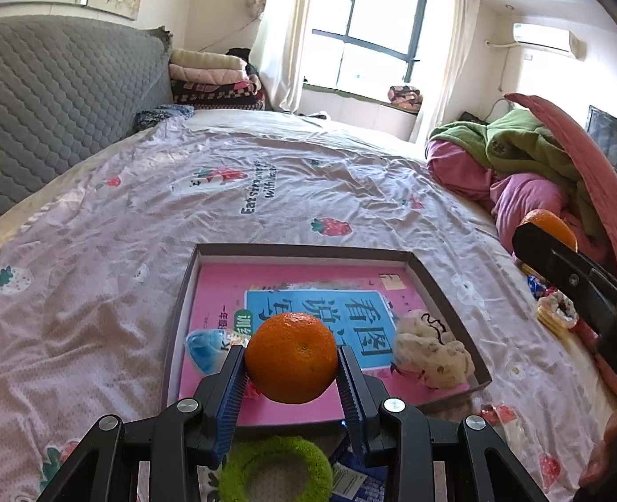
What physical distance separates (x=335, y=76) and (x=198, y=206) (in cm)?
323.2

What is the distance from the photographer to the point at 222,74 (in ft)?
4.72

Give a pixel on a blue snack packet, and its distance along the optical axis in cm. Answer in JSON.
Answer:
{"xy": [361, 484], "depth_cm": 13.2}

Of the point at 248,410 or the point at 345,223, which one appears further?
the point at 345,223

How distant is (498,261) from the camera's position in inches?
20.61

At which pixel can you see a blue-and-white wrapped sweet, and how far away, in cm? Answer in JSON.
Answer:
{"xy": [205, 351], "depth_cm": 17.5}

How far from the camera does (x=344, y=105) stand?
255.5 centimetres

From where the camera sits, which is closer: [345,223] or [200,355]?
[200,355]

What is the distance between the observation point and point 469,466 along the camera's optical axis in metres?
0.04

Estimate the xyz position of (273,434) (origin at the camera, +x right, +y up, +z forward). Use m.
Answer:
(-0.023, -0.127, 0.160)

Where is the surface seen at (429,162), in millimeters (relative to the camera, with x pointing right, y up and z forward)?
(449, 339, 919)

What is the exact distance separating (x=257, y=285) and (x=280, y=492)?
22.5 centimetres

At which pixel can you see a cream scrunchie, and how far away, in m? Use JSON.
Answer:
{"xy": [432, 355], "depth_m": 0.205}

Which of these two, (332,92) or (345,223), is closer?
(345,223)

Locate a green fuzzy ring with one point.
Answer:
(276, 482)

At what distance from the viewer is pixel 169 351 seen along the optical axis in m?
0.20

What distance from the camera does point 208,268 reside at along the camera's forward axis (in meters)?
0.33

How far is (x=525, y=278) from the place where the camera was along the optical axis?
1.600 feet

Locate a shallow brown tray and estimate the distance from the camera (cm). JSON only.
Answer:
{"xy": [299, 251], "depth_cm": 35.6}

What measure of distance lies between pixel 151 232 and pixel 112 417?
350 mm

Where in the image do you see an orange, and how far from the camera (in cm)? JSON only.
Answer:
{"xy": [292, 355], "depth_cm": 9.6}

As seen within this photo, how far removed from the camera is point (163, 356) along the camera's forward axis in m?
0.21

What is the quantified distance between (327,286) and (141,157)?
1.898 ft
